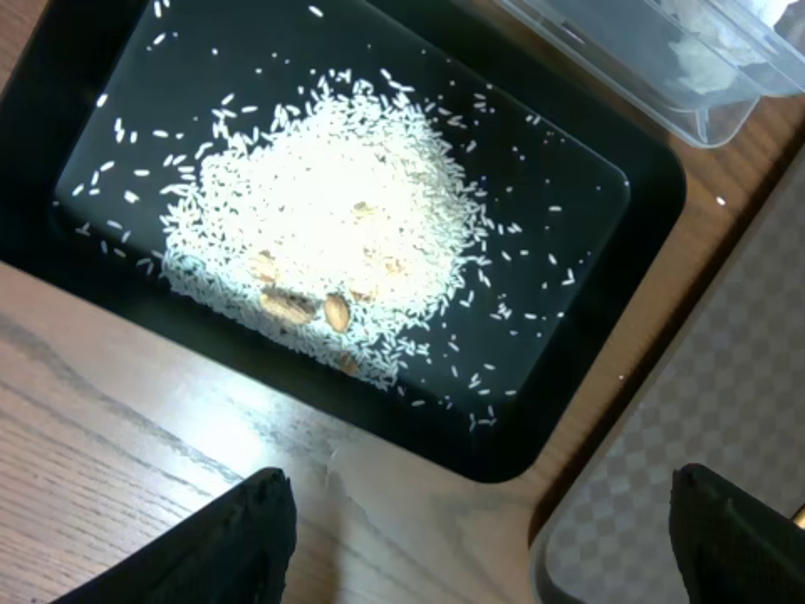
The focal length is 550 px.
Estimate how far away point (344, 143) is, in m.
0.266
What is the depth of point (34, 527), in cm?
27.6
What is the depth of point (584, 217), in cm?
29.5
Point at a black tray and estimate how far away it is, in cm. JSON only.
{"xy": [612, 177], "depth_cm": 29.4}
